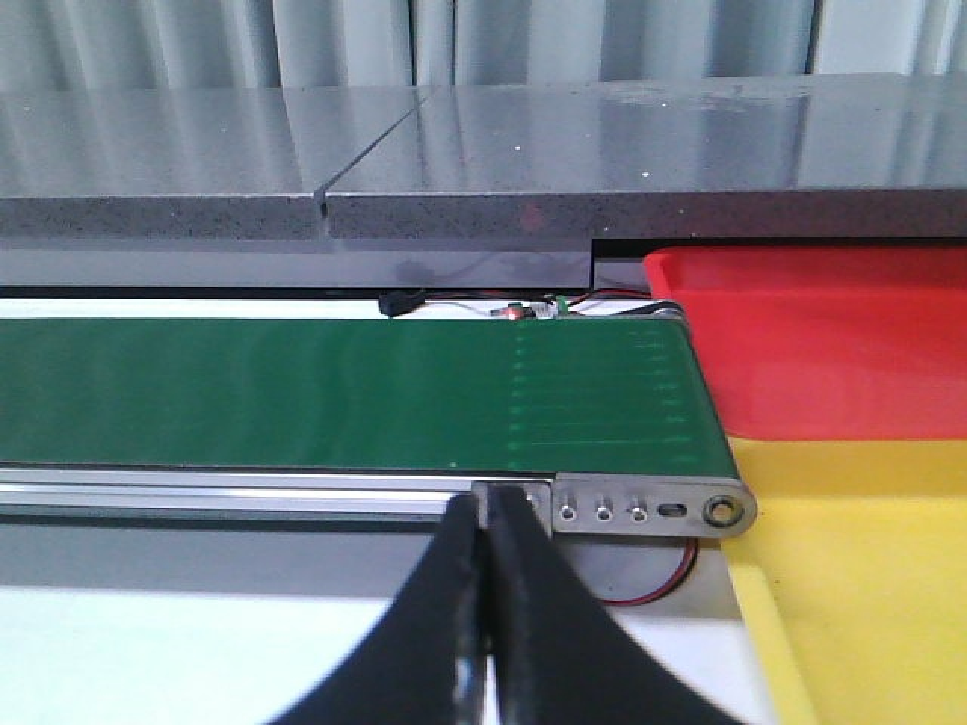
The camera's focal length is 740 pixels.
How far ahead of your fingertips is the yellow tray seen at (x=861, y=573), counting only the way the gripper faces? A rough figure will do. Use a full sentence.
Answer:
Along where the gripper points, the separation between its tips and the yellow tray seen at (x=861, y=573) is 0.19 m.
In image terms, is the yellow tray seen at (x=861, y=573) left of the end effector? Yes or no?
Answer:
no
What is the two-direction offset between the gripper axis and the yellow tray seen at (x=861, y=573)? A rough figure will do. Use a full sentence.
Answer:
Aligning the claw with the yellow tray seen at (x=861, y=573) in the gripper frame takes 0.17 m to the right and 0.15 m down.
